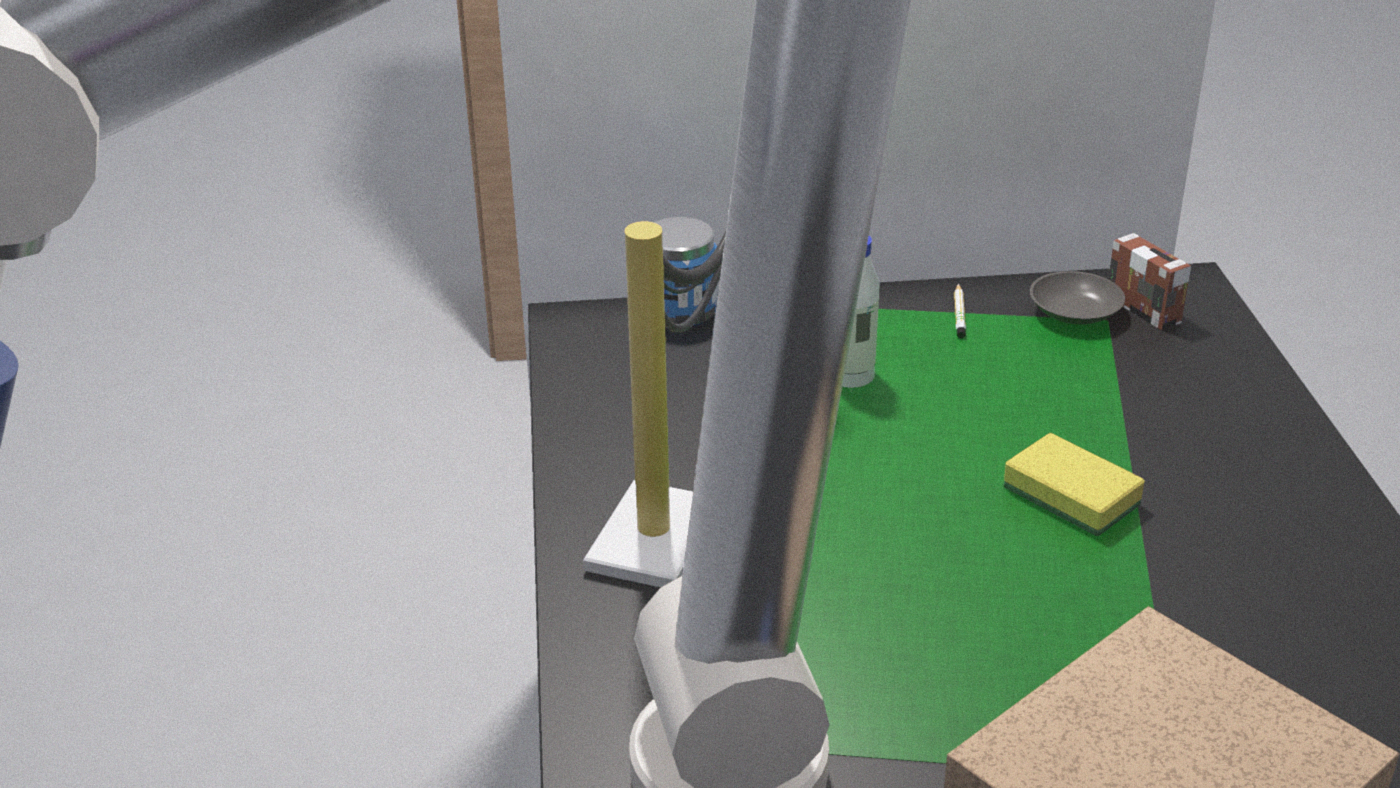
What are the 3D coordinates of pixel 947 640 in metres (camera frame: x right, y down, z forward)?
(0.196, 0.195, 1.335)

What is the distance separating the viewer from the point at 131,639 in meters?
2.317

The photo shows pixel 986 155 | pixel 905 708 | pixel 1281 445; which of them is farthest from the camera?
pixel 986 155

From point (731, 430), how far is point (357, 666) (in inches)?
54.29

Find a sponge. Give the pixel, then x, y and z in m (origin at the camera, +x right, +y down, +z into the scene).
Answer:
(1074, 484), at (0.324, 0.078, 1.458)

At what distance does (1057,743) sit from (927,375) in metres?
0.551

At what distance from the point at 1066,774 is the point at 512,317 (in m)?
1.839

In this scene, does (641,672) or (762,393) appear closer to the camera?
(762,393)

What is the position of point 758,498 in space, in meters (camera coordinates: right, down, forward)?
(0.036, 0.064, 1.036)

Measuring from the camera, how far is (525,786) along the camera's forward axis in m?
2.082

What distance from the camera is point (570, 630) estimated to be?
53.20 inches

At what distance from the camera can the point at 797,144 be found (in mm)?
914

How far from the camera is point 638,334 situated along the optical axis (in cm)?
131.6

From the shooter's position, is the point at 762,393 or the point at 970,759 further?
the point at 970,759

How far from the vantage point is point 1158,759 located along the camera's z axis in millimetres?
1158

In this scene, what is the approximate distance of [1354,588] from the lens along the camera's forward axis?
1.382 meters

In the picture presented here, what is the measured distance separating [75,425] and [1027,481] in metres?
1.829

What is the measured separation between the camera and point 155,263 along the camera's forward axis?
3.207 meters

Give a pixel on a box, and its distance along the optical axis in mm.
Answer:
[1150, 280], 1713 mm
